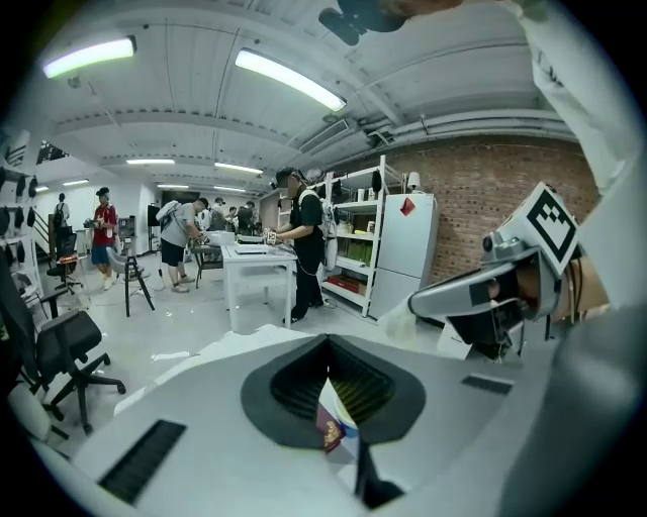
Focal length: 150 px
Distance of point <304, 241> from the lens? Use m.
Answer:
1.4
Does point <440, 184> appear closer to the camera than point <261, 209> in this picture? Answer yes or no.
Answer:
Yes.
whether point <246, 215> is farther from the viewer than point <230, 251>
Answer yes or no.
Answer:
Yes.
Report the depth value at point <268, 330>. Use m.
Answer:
0.4
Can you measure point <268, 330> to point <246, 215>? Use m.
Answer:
3.7
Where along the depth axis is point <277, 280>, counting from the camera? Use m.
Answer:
1.3
